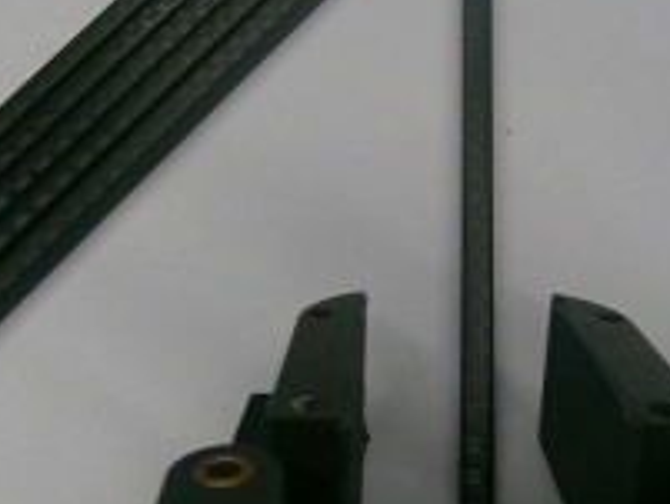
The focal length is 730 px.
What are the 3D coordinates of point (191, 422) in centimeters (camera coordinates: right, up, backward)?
(-2.2, -2.7, -11.3)

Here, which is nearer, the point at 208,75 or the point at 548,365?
the point at 548,365

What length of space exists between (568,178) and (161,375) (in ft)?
0.256

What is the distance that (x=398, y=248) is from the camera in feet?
0.410

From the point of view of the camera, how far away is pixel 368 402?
11.3cm

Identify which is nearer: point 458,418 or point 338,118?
point 458,418

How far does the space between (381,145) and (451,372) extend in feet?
0.147

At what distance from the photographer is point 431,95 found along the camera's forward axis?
13.9cm

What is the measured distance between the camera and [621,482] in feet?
0.220

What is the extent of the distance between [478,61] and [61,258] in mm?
84

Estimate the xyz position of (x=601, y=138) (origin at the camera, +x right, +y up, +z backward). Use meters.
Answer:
(0.050, 0.021, -0.133)

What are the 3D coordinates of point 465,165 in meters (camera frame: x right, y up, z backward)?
(0.024, 0.016, -0.131)

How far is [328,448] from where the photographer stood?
68 mm

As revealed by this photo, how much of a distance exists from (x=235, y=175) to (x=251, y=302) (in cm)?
2.5

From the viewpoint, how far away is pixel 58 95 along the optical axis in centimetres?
13.9

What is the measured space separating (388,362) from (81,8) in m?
0.097

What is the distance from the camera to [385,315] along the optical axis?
4.69 inches

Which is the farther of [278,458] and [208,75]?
[208,75]

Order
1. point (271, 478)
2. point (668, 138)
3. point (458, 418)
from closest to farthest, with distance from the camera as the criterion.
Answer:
point (271, 478)
point (458, 418)
point (668, 138)

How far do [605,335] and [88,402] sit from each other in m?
0.079

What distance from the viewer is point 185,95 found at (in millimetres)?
137

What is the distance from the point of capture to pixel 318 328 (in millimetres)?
85

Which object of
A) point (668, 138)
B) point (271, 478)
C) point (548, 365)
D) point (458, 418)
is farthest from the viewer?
point (668, 138)
